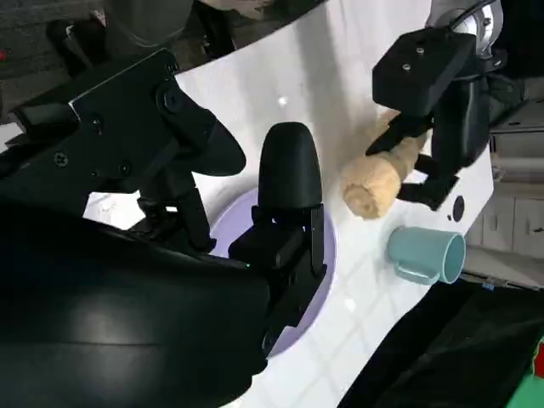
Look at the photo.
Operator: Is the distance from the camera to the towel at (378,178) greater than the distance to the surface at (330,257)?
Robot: no
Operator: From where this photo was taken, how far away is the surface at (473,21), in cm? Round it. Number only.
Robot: 29
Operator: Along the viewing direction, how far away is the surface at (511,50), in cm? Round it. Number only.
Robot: 31
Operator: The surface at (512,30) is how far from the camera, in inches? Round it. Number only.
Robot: 12
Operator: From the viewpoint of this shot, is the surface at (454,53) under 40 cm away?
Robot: yes
